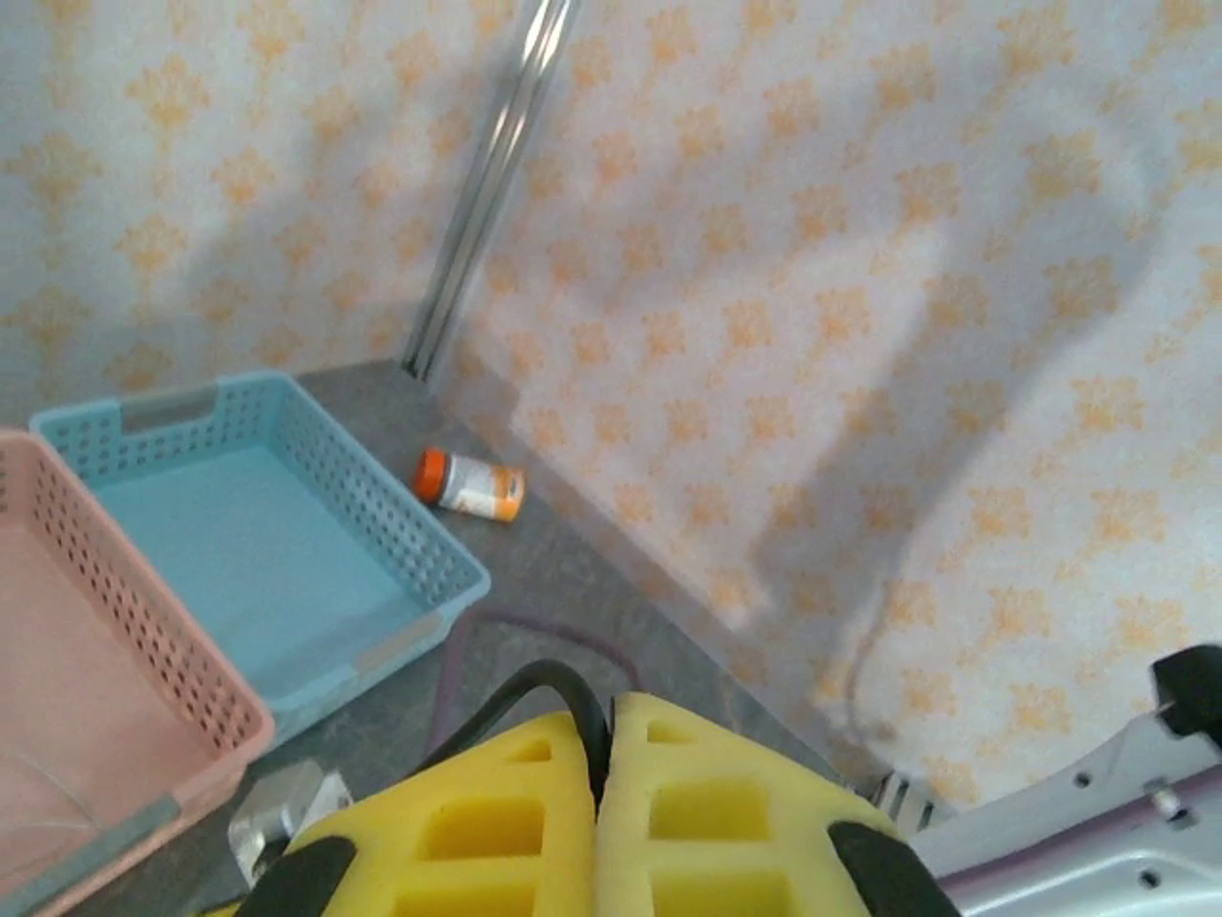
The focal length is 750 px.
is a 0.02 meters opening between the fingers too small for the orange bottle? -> yes
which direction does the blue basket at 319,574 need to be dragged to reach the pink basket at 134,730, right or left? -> left
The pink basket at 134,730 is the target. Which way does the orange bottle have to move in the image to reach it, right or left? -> left
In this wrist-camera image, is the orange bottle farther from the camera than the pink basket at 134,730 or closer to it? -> farther
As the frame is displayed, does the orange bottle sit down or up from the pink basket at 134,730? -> up
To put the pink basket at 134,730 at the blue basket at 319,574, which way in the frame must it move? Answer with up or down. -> up
